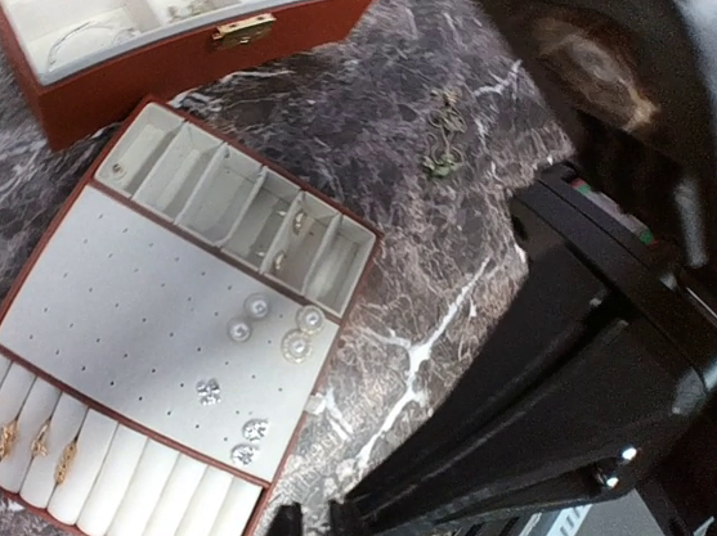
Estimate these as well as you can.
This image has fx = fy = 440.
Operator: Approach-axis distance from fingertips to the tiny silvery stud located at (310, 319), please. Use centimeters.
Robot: 13.1 cm
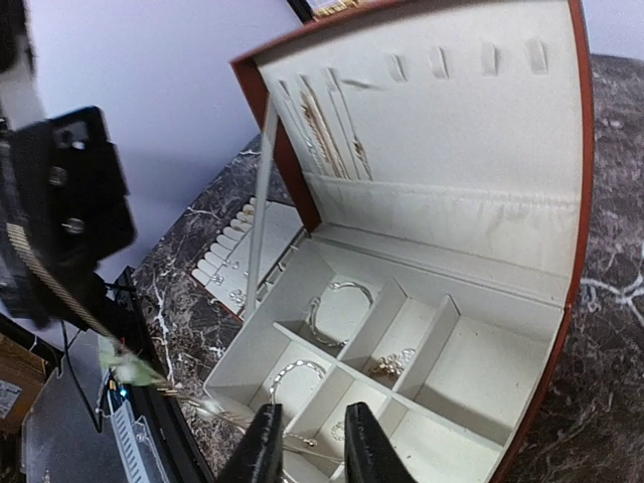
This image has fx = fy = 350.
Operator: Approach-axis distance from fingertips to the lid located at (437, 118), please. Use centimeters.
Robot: 12.4 cm
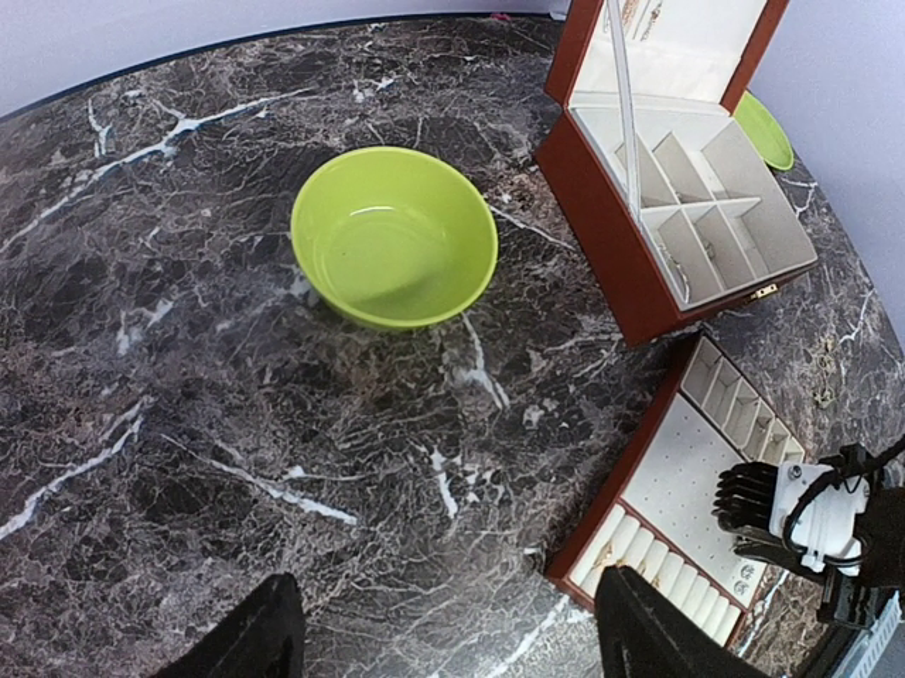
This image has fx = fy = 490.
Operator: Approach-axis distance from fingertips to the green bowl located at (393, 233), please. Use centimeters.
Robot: 23.4 cm
